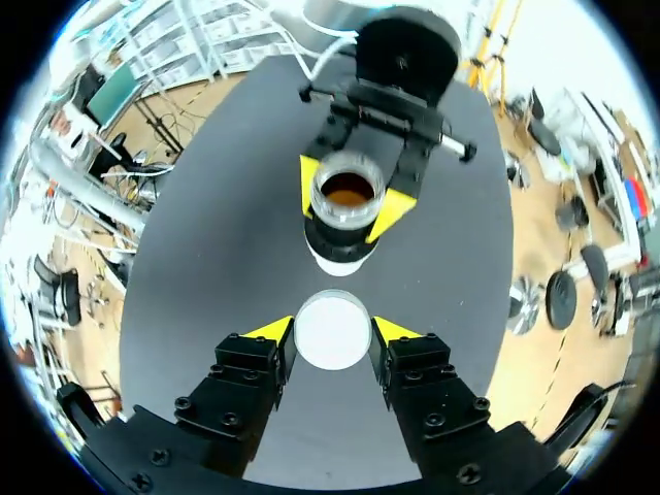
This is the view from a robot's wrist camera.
Question: Taking 300 millimeters as the threshold, is the bottle at (349, 199) beyond it from the camera?
Answer: No.

Question: For this image, determine the depth of the white cap at (331, 329).
Answer: 94 millimeters.

Question: does pixel (408, 144) exceed 50 millimeters in distance from the camera
Answer: Yes.

Question: depth of pixel (281, 281)
Answer: 284 millimeters.

Question: ok so pixel (431, 351) and pixel (190, 302), which one is further away from the camera in this shot
Answer: Pixel (190, 302).

Question: How far is pixel (241, 308) from where the picture was taken?
Answer: 275 millimeters.

Question: What's the distance to pixel (174, 194) from the camera position?
Answer: 342 millimeters.

